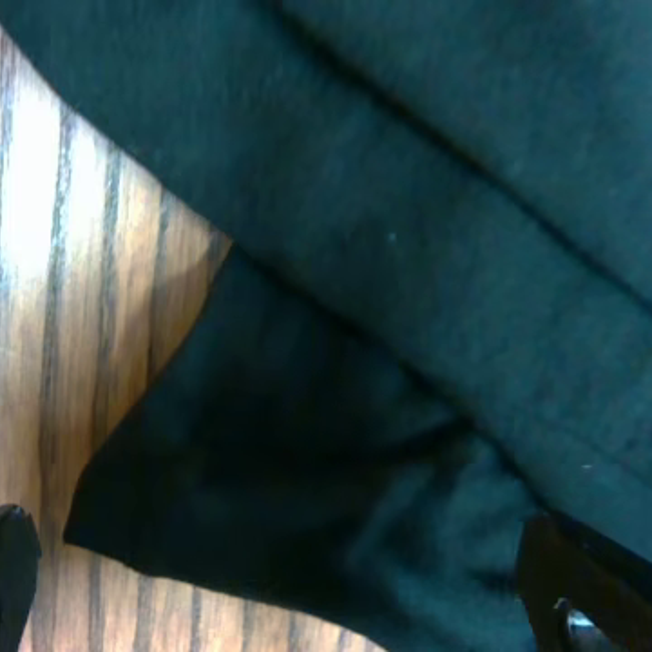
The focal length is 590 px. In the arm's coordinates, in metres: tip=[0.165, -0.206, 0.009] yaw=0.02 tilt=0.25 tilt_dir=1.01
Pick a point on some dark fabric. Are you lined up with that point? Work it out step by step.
Dark fabric: pixel (533, 191)
Going straight down, the gripper lands at: (264, 489)
Gap right in the image ≈ 0.048 m
Gap up in the image ≈ 0.055 m
Image right, in the arm's axes = (cos(yaw), sin(yaw)) = (cos(0.02), sin(0.02)) = (1.000, 0.020)
Image up, in the arm's axes = (-sin(yaw), cos(yaw)) = (-0.020, 1.000)
Move = gap right · image right + gap up · image up = 0.048 · (1.000, 0.020) + 0.055 · (-0.020, 1.000) = (0.047, 0.056) m
New position = tip + move = (0.165, -0.206) + (0.047, 0.056) = (0.212, -0.150) m
Distance to move = √(0.047² + 0.056²) = 0.073 m
Lined up (within 0.02 m)? 0.073 ≥ 0.02, so no
